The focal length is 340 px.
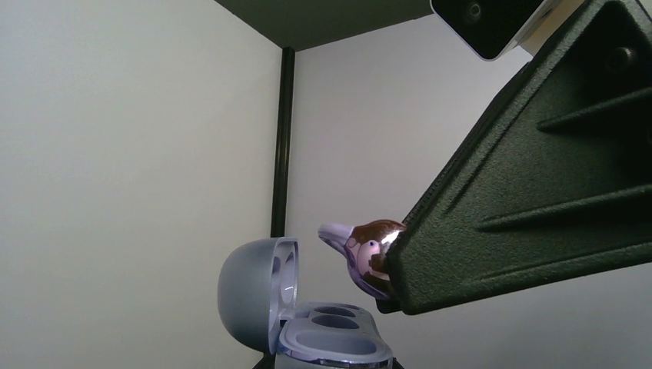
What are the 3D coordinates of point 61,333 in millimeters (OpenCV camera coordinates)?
(-411, 225, 509)

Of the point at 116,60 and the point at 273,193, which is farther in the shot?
the point at 273,193

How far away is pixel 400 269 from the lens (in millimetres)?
72

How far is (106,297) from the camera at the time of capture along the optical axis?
562mm

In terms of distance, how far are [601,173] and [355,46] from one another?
87.4 cm

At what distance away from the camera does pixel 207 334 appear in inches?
28.83

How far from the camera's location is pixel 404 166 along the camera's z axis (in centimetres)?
75.2

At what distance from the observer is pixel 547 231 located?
7.3 centimetres

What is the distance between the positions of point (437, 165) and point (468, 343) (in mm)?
357

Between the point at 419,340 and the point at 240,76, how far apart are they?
2.412ft

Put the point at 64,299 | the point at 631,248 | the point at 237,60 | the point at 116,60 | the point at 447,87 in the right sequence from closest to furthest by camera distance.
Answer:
1. the point at 631,248
2. the point at 64,299
3. the point at 116,60
4. the point at 447,87
5. the point at 237,60

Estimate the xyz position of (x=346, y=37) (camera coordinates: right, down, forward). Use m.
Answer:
(0.048, -0.406, 0.903)

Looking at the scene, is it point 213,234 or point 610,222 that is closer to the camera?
point 610,222

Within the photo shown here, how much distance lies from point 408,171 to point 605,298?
0.407 meters

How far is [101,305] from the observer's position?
1.820 ft

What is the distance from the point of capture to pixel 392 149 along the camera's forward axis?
30.49 inches

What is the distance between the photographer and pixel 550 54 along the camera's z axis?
82 mm

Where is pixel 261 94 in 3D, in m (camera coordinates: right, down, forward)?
(-0.181, -0.248, 0.891)

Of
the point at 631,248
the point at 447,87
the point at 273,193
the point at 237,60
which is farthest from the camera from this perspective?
the point at 273,193

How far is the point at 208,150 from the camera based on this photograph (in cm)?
74.6

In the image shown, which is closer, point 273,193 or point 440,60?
point 440,60

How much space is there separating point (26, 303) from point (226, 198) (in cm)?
39.1

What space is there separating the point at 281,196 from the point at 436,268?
86.2 cm
